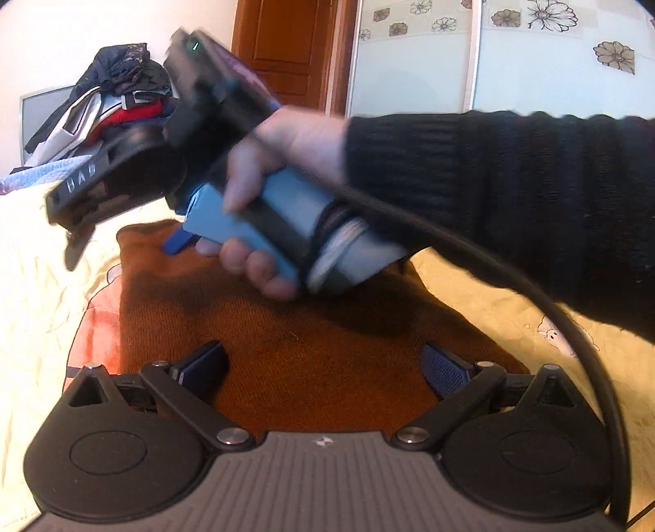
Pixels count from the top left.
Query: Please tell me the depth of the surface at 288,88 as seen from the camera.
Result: 2.3 m
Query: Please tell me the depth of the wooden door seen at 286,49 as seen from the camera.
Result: 2.1 m
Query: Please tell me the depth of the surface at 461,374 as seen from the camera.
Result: 0.1 m
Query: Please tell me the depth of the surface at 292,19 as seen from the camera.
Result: 1.9 m
